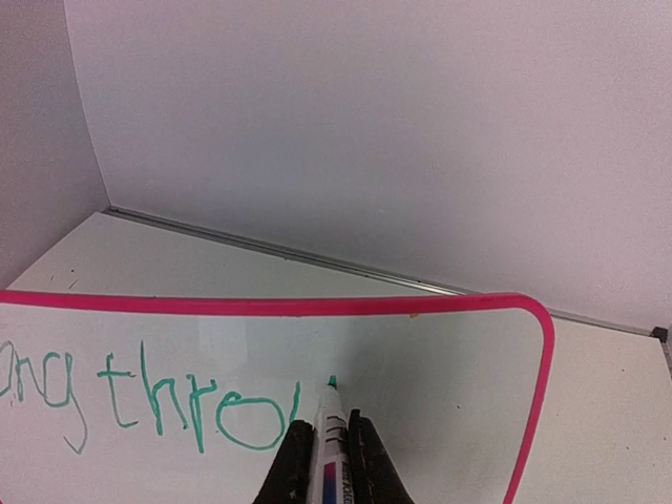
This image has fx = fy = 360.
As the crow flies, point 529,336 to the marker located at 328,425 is 0.111 meters.
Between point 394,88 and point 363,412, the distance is 0.373 meters.
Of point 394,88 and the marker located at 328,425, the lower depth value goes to the marker located at 328,425.
